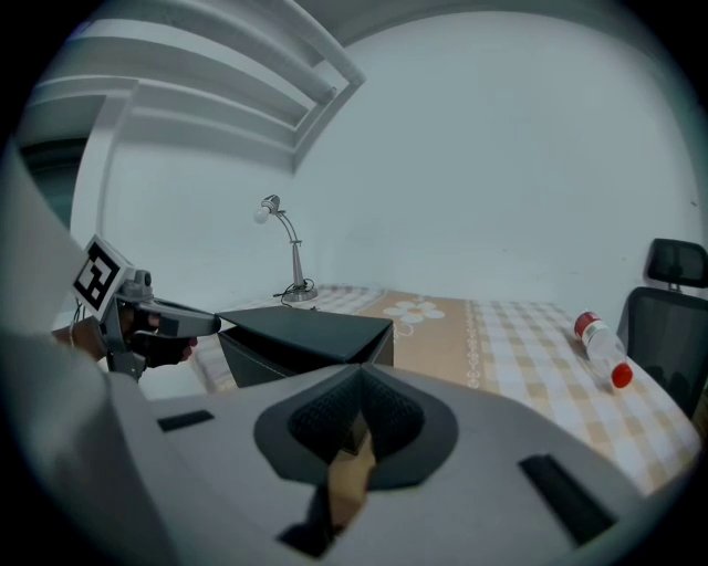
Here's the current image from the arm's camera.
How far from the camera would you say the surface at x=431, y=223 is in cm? 56.9 centimeters
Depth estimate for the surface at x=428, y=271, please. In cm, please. 60.8 centimeters
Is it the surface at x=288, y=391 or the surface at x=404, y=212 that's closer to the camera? The surface at x=288, y=391
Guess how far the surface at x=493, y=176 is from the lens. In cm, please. 42.2 centimeters
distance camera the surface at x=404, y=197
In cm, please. 60.1 centimeters
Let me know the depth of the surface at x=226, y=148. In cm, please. 54.3 centimeters
